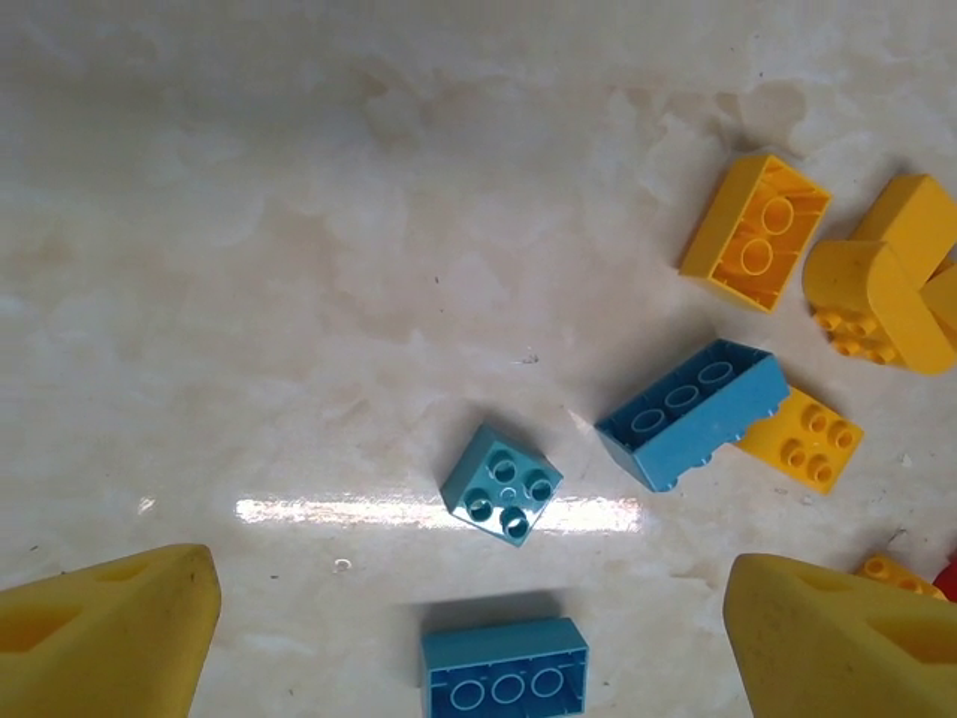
If tape were laid horizontally from the left edge of the picture, which would it reach using less tape, the small blue brick at <503, 485> or the long blue brick at <694, 413>?
the small blue brick
If the small blue brick at <503, 485> were knocked directly away from the long blue brick at <694, 413>, would it slide toward the right or left edge of the picture?
left
